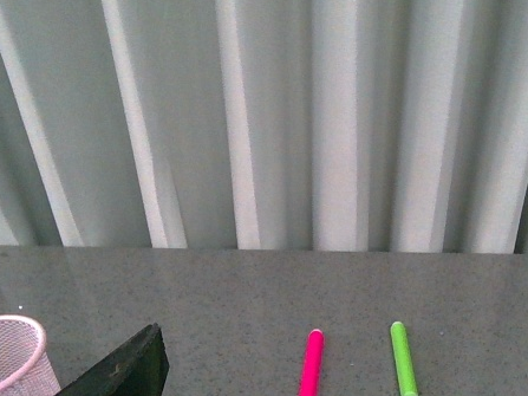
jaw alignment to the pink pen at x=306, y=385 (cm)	left: 1, down: 26
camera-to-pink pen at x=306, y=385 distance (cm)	42
